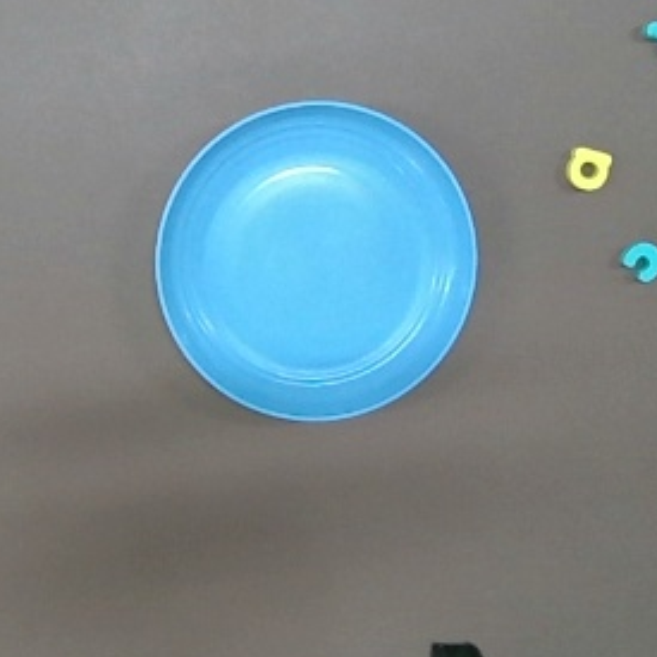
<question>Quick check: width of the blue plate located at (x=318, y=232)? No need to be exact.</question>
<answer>Roughly 0.20m</answer>
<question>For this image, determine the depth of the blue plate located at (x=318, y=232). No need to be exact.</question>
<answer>Roughly 0.58m</answer>
